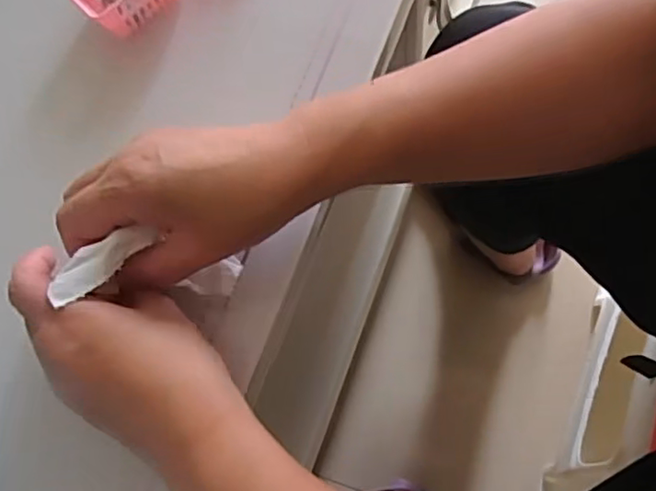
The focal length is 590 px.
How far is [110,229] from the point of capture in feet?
0.982

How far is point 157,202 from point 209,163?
0.030 m

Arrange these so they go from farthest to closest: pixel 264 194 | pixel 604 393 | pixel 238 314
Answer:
pixel 604 393 → pixel 238 314 → pixel 264 194

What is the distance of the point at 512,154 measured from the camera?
1.022 feet

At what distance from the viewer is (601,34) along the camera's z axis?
0.276 metres

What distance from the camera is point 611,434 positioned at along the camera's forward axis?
0.622 m

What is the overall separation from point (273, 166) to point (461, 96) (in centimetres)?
9.9

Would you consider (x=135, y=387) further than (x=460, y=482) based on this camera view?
No

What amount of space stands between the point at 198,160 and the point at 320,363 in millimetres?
430

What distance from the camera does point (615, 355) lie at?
65.2 cm

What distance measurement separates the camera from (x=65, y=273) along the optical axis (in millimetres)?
291

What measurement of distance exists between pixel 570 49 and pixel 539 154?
55 millimetres

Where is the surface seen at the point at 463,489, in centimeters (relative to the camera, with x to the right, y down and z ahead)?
(17.6, 31.7, 72.5)

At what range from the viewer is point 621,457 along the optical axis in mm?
522

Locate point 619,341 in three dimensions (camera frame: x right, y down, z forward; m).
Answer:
(0.344, 0.114, 0.652)

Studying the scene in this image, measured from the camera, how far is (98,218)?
296mm

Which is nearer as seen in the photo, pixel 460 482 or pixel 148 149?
pixel 148 149

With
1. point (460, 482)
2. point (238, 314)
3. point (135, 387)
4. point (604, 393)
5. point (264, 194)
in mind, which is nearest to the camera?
point (135, 387)

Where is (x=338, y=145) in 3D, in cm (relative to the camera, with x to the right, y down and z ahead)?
(0.6, -4.6, 28.8)

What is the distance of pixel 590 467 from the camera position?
588 mm

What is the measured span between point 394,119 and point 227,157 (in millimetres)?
81

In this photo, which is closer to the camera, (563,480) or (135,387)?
(135,387)
